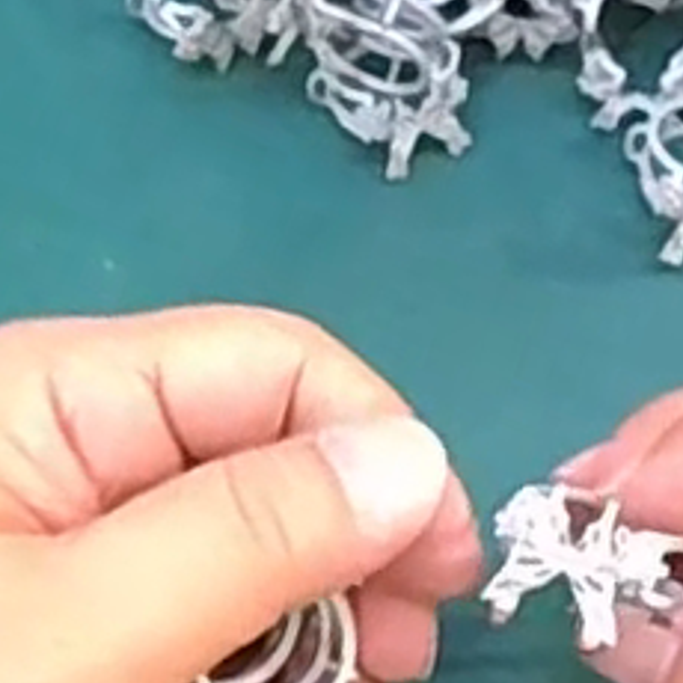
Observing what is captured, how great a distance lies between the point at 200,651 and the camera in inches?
8.19

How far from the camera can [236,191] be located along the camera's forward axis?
322mm

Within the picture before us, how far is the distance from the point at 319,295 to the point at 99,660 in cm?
12.7

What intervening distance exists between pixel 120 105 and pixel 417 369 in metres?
0.08

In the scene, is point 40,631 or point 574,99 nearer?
point 40,631

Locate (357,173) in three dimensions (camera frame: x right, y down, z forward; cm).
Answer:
(0.3, -3.2, 32.0)

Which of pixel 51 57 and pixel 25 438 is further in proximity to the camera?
pixel 51 57

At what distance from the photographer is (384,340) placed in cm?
31.4

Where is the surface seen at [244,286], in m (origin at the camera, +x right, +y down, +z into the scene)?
(-0.018, -0.010, 0.318)

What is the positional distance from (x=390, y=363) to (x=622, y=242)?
48 millimetres

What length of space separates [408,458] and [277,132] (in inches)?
4.83

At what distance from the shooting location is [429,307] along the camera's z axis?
1.033ft

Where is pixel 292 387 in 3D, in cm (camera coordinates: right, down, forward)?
(-0.7, 0.6, 23.2)

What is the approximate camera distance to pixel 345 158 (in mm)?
321

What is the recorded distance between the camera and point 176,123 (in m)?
0.33

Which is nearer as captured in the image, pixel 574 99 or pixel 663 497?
pixel 663 497

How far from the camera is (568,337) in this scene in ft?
1.02

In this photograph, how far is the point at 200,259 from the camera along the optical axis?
31.9 centimetres

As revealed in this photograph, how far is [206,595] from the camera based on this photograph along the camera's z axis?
0.20m
